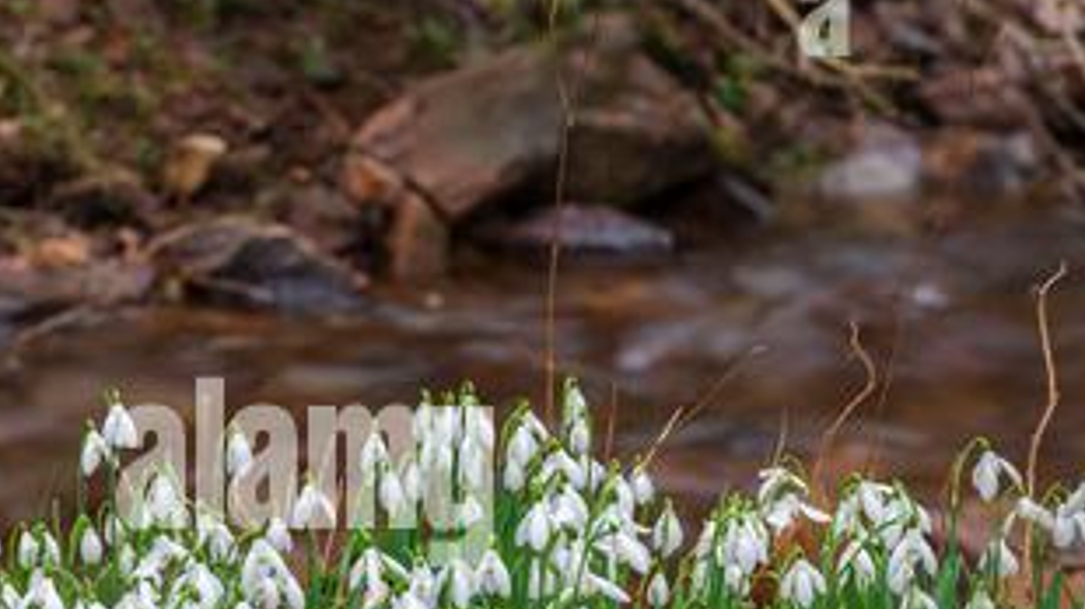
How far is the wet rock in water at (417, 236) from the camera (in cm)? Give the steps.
Edges: (415, 191), (415, 282)
Real size ≈ 35.2 cm
Size in the image = 282 − 191 = 91 px
Focal length ≈ 2650 px
Depth = focal length × real size ÷ size in the image = 2650 × 35.2 ÷ 91 = 1025.1 cm
